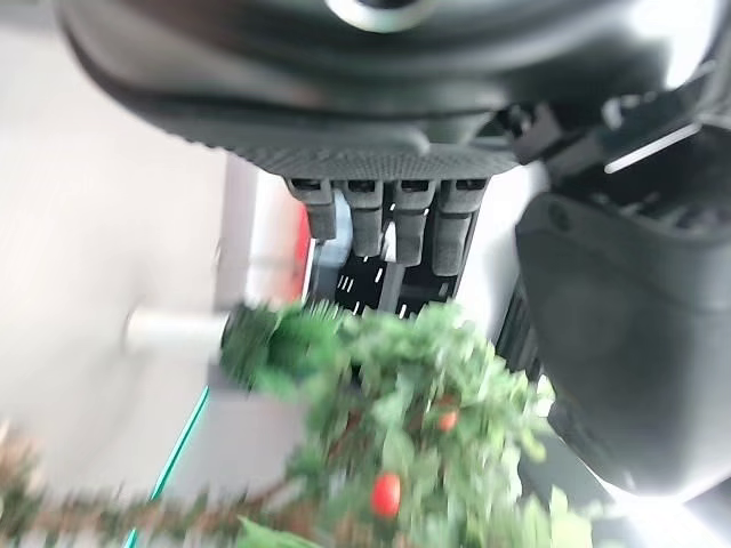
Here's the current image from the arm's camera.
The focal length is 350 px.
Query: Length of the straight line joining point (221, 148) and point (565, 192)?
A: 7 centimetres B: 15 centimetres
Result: A: 7 centimetres
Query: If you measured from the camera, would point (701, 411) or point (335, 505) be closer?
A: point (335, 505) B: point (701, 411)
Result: B: point (701, 411)
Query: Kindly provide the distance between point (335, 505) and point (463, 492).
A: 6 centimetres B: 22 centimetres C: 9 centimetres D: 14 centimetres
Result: C: 9 centimetres
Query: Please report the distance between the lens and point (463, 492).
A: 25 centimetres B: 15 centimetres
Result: A: 25 centimetres
